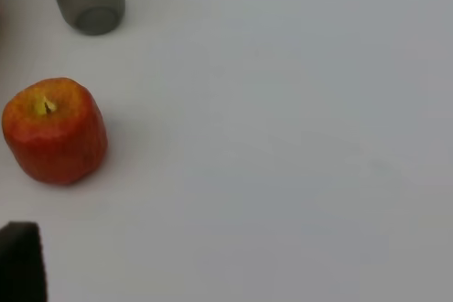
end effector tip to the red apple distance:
30.4 cm
